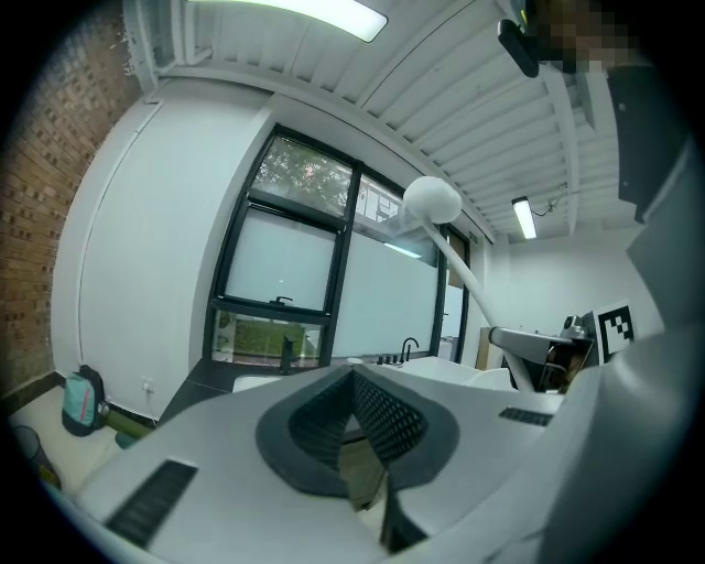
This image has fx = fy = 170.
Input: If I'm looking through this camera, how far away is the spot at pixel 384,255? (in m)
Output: Somewhere near 2.228 metres.
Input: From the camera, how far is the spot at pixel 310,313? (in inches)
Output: 61.9 inches, roughly.
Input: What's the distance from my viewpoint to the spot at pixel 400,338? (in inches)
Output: 92.3 inches.
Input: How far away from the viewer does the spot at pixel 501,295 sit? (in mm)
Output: Depth: 3389 millimetres.
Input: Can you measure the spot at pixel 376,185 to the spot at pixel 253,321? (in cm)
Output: About 228.9 centimetres, straight-line.
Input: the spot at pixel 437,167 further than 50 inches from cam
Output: yes
